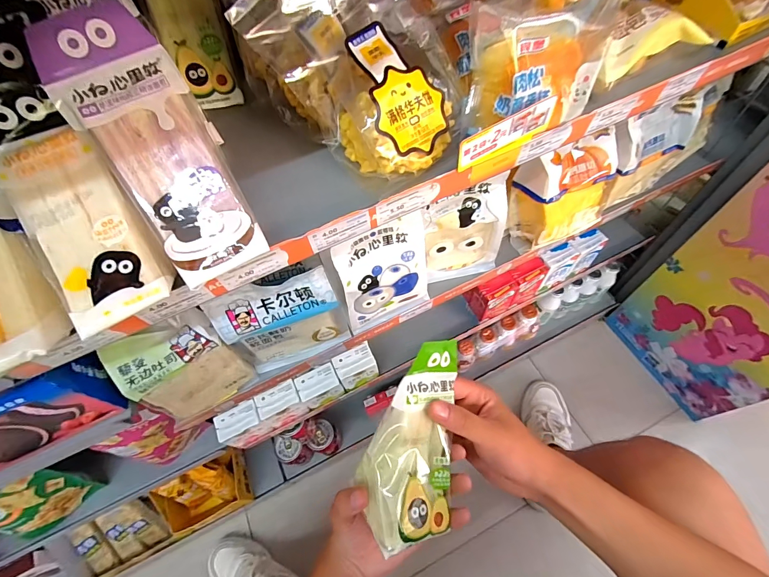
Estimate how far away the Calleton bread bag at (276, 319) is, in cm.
43.3
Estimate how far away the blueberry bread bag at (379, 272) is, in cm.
43.6
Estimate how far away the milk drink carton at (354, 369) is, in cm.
61.8
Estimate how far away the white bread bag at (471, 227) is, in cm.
47.7
